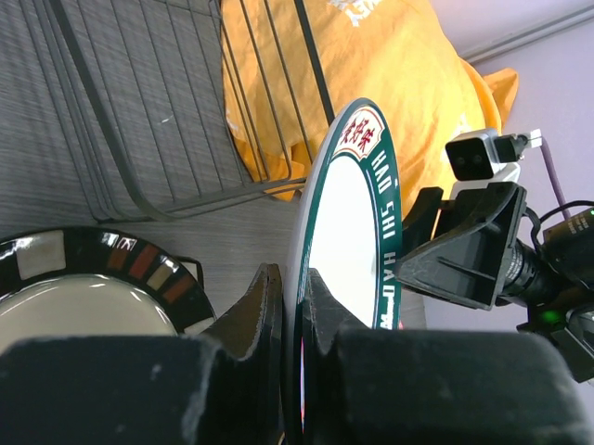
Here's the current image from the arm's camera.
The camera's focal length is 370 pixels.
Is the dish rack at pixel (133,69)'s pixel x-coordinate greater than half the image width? no
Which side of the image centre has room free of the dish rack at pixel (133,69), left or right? right
